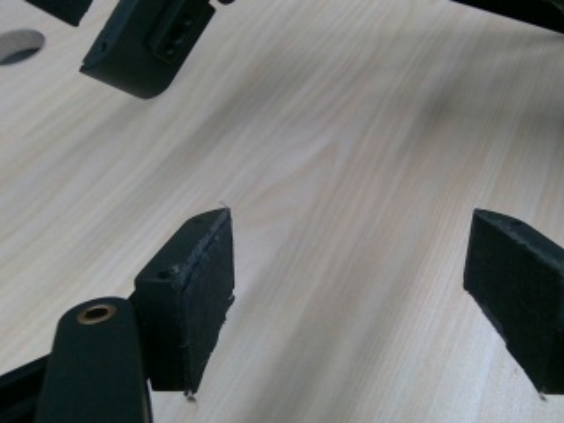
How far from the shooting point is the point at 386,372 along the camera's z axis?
178 mm

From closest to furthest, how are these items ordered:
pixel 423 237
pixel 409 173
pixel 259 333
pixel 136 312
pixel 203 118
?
pixel 136 312 → pixel 259 333 → pixel 423 237 → pixel 409 173 → pixel 203 118

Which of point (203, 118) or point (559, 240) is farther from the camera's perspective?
point (203, 118)

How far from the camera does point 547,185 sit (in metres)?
0.226

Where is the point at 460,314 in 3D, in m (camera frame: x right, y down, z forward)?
(0.092, 0.053, 0.189)

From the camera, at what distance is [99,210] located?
9.40 inches

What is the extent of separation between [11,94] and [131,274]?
0.189 meters

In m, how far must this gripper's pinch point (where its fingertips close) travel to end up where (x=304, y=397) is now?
0.101

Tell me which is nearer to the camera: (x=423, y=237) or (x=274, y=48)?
(x=423, y=237)

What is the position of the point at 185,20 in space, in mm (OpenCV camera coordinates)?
(-29, -58, 118)

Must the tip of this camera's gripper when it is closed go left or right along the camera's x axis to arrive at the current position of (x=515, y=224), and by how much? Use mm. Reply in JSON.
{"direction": "right", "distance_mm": 35}

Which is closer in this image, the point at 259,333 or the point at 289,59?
the point at 259,333

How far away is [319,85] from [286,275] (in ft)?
0.511

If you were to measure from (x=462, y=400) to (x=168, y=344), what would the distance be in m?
0.156

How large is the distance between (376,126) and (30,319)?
0.760ft

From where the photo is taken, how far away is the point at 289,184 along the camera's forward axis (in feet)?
0.788

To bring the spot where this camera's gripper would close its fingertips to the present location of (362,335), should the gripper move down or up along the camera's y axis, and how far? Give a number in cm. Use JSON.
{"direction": "down", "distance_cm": 5.4}

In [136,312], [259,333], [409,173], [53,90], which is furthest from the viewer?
[53,90]

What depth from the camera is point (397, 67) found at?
0.965 feet

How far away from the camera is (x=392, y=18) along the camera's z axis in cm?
32.9

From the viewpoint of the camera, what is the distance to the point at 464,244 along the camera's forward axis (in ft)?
0.688

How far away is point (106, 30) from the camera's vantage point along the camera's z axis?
0.386 feet

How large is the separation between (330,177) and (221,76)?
12.8 centimetres

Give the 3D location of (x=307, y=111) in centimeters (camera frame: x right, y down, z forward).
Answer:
(1.9, -7.1, 27.4)

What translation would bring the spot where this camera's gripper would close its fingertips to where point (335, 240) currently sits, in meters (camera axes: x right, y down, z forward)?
(0.011, 0.009, 0.105)

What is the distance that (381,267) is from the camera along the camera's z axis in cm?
20.6
